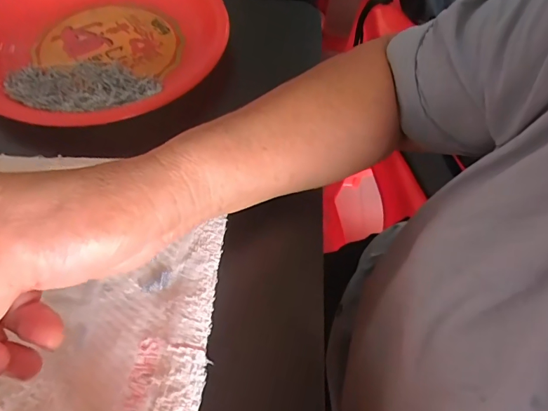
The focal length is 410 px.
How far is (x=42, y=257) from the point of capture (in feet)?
0.565

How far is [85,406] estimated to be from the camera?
24.6 cm

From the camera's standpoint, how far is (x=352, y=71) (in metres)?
0.291

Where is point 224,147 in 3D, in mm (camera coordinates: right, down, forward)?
(-27, -33, 231)

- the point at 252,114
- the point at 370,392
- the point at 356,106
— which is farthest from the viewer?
the point at 370,392

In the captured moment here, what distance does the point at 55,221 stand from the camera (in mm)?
174

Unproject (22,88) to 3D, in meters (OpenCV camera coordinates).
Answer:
(-0.209, -0.098, 0.352)

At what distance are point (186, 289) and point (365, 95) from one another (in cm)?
17.7

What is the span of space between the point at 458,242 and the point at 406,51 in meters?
0.145

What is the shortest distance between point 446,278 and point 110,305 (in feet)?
0.671

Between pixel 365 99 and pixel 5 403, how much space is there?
280 millimetres

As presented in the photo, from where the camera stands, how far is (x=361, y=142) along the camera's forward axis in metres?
0.285

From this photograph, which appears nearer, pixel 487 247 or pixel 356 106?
pixel 487 247

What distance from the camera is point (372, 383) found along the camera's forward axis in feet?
1.045

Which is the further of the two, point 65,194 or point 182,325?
point 182,325

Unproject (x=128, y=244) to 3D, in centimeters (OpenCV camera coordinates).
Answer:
(-6.6, 1.7, 19.6)

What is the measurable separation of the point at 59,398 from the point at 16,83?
0.844ft

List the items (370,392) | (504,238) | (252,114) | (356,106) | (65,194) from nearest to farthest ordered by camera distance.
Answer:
(65,194)
(504,238)
(252,114)
(356,106)
(370,392)

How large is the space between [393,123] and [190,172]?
0.516ft

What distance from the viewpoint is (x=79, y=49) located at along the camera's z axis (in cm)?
39.0

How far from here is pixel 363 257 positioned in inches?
17.56

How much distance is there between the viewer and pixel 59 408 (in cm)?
24.6

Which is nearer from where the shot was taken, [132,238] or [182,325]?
[132,238]
